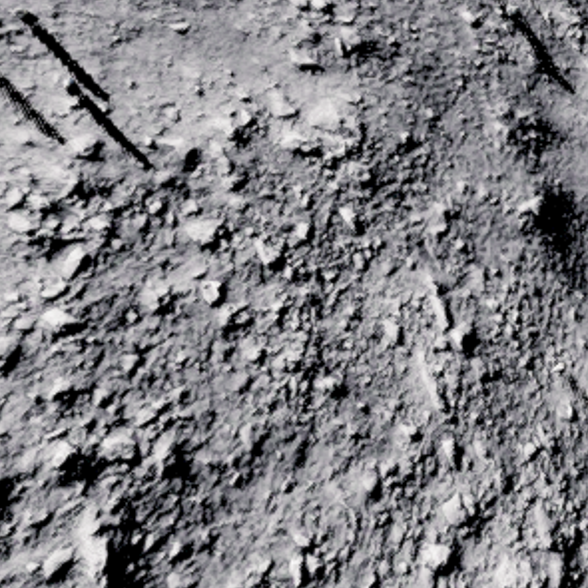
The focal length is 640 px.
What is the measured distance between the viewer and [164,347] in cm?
129

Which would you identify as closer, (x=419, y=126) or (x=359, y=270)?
(x=359, y=270)

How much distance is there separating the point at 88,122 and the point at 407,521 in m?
1.09

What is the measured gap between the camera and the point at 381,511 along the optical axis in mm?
1265

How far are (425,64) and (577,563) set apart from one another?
161cm

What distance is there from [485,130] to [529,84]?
442 millimetres

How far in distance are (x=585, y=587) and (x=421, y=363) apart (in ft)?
2.13

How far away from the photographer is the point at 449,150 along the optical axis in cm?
198

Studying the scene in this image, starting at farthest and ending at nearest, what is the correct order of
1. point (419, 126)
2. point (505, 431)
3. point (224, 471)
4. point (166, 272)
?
point (419, 126), point (505, 431), point (166, 272), point (224, 471)

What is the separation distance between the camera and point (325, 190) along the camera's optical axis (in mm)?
1682

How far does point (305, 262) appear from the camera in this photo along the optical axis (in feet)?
5.03

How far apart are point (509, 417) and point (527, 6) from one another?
6.45ft

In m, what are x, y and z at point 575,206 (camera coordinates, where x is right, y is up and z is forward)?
(0.97, 0.30, 2.11)

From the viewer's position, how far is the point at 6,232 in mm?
1301

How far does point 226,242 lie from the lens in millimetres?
1477

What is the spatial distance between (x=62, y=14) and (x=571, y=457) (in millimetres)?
1621

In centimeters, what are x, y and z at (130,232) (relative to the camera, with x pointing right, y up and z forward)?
(-32, 12, 140)

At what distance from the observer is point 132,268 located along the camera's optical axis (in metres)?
1.36

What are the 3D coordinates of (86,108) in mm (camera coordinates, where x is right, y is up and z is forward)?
(-434, 392, 1526)

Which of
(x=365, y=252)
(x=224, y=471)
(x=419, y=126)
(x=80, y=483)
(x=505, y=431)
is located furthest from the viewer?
(x=419, y=126)

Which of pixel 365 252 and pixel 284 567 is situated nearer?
pixel 284 567

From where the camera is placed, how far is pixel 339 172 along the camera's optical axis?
174 cm

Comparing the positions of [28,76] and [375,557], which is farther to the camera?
[28,76]
